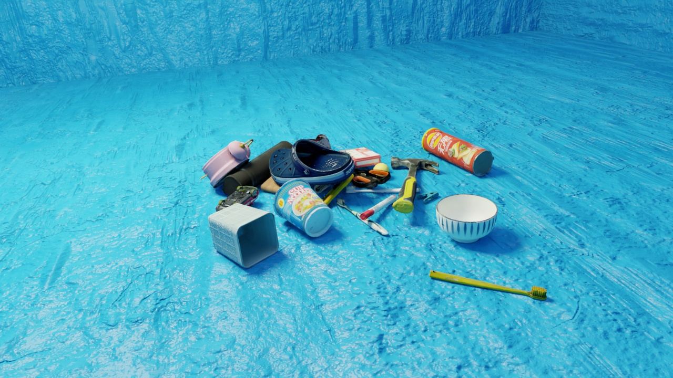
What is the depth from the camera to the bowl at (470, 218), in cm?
95.3
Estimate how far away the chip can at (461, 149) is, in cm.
128.8
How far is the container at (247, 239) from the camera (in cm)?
94.6
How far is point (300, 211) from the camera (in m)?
0.967
